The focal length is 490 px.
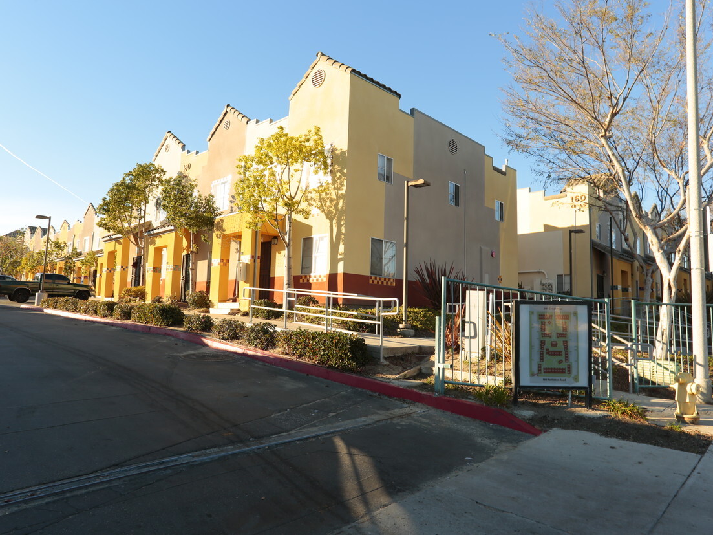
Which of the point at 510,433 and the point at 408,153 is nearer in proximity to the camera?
the point at 510,433

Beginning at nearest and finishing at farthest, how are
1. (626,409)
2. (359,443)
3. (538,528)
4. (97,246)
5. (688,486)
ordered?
(538,528)
(688,486)
(359,443)
(626,409)
(97,246)

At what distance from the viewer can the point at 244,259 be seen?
769 inches

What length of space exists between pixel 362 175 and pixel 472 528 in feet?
52.7

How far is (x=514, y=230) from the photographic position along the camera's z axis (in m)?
27.7

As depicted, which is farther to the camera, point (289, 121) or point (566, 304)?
point (289, 121)

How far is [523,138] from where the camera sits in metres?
15.2

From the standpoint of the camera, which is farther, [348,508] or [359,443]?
[359,443]

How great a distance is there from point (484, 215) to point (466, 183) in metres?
2.25

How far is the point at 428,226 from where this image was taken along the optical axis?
21.5m

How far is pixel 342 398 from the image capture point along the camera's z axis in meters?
7.94

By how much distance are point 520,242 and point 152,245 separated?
23143 millimetres

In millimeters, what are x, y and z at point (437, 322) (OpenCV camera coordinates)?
(1349, 907, 8044)

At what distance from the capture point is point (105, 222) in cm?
2769

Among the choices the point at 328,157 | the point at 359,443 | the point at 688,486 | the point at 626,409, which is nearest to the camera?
the point at 688,486

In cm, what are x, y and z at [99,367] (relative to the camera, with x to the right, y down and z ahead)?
(-475, 185, 917)

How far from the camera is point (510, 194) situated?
91.6ft

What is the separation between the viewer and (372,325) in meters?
14.2

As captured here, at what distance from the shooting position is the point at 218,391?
785 cm

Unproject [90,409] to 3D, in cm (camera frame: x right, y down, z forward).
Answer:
(-351, 187, 657)

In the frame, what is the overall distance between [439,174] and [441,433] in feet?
57.8

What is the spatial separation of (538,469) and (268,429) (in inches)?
127

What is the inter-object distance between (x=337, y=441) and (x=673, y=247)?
77.2 ft
